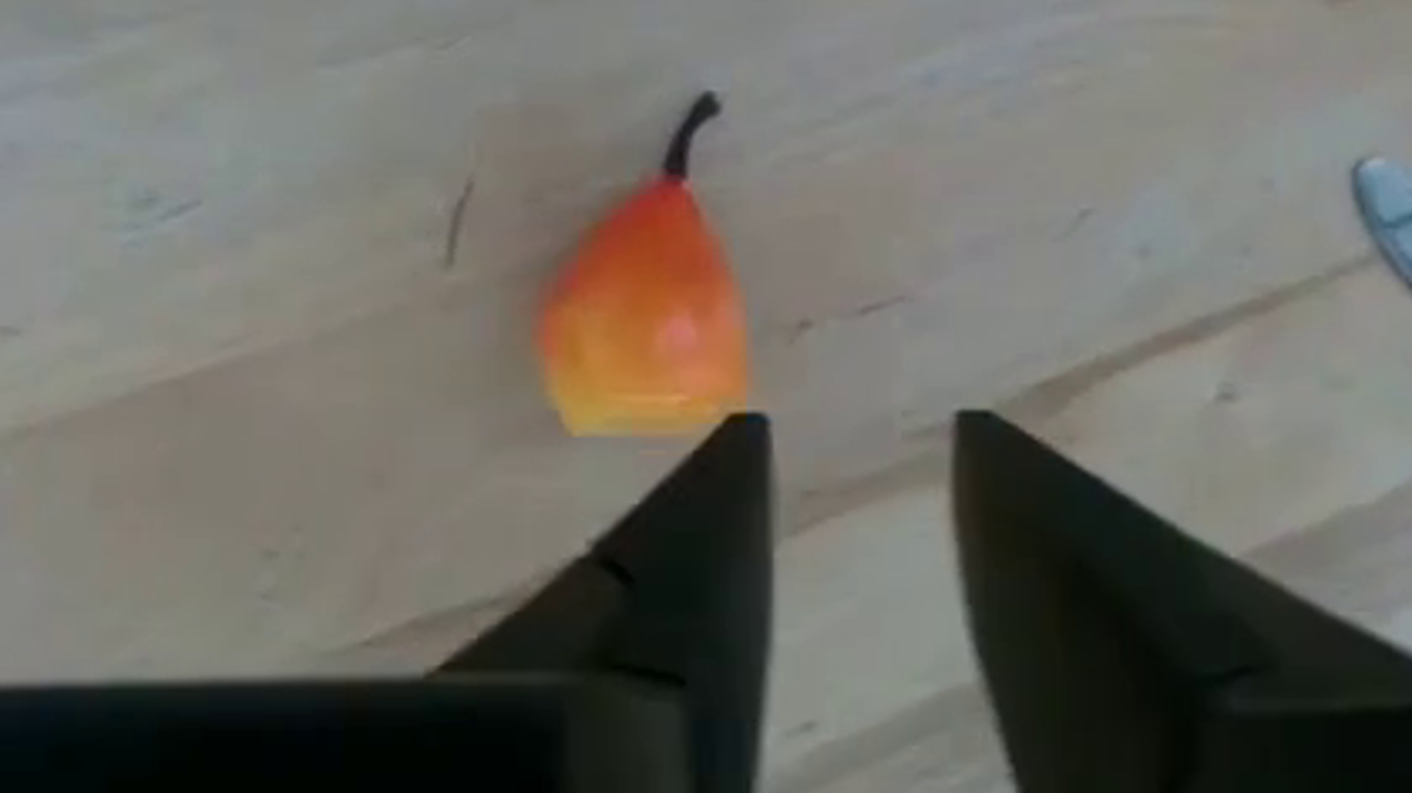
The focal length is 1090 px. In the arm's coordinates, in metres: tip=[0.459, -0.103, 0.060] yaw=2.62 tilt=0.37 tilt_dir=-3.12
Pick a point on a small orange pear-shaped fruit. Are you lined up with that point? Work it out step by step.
Small orange pear-shaped fruit: pixel (647, 327)
Going straight down, the gripper lands at: (736, 357)
Offset right in the picture ≈ -0.012 m
Offset up in the picture ≈ 0.005 m
Picture right, in the arm's axes = (cos(yaw), sin(yaw)) = (cos(2.62), sin(2.62)) = (-0.867, 0.498)
Picture up, in the arm's axes = (-sin(yaw), cos(yaw)) = (-0.498, -0.867)
Move = offset right × picture right + offset up × picture up = -0.012 × (-0.867, 0.498) + 0.005 × (-0.498, -0.867) = (0.008, -0.010) m
New position = tip + move = (0.459, -0.103) + (0.008, -0.010) = (0.467, -0.113) m
Distance to move = √(0.008² + (-0.010)²) = 0.013 m
Lined up (within 0.02 m)? 0.013 < 0.02, so yes
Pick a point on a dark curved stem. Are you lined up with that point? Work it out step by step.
Dark curved stem: pixel (704, 109)
Going straight down, the gripper lands at: (736, 357)
Offset right in the picture ≈ 0.003 m
Offset up in the picture ≈ 0.033 m
Picture right, in the arm's axes = (cos(yaw), sin(yaw)) = (cos(2.62), sin(2.62)) = (-0.867, 0.498)
Picture up, in the arm's axes = (-sin(yaw), cos(yaw)) = (-0.498, -0.867)
Move = offset right × picture right + offset up × picture up = 0.003 × (-0.867, 0.498) + 0.033 × (-0.498, -0.867) = (-0.019, -0.027) m
New position = tip + move = (0.459, -0.103) + (-0.019, -0.027) = (0.440, -0.130) m
Distance to move = √((-0.019)² + (-0.027)²) = 0.033 m
Lined up (within 0.02 m)? 0.033 ≥ 0.02, so no
